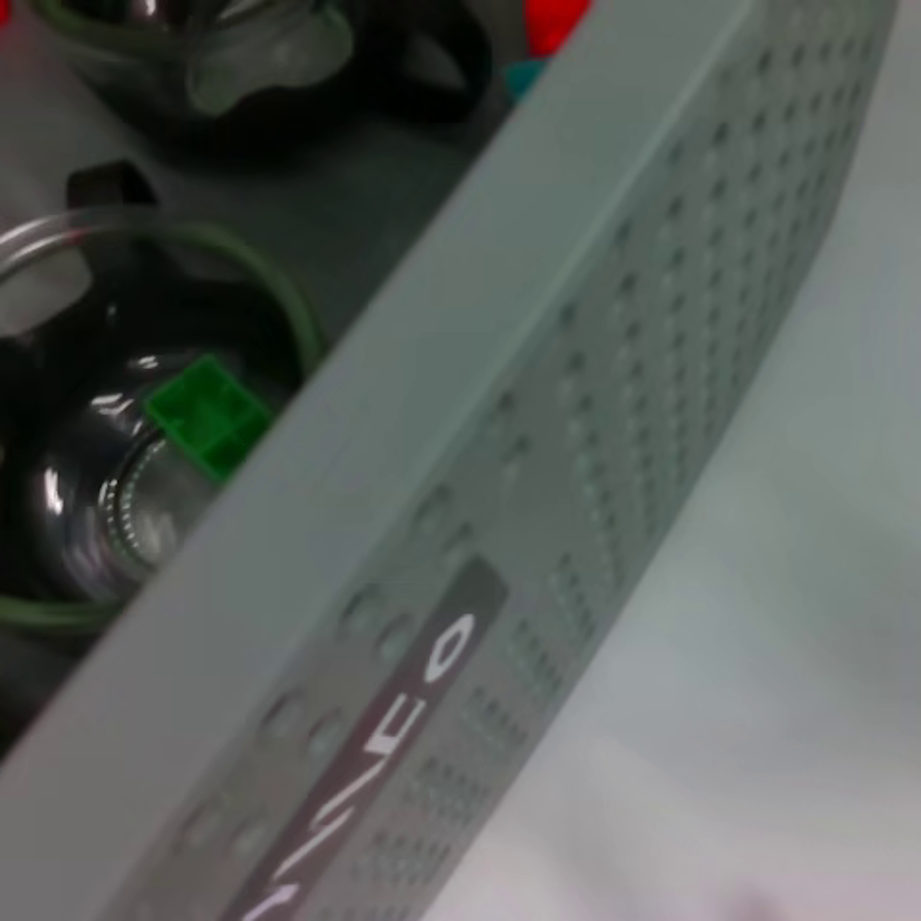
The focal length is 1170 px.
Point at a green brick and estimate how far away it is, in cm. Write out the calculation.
Pixel: (208, 413)
Edges: (179, 446), (239, 381)
Size in pixels = √((239 - 179)² + (446 - 381)²) = 88 px
True size ≈ 1.6 cm
Distance from the camera = focal length × true size / size in pixels = 1170 × 1.6 / 88 = 21.3 cm
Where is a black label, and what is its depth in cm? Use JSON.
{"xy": [365, 756], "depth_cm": 11.3}
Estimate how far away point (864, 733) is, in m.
0.216
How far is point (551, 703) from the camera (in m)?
0.191
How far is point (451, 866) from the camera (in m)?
0.192
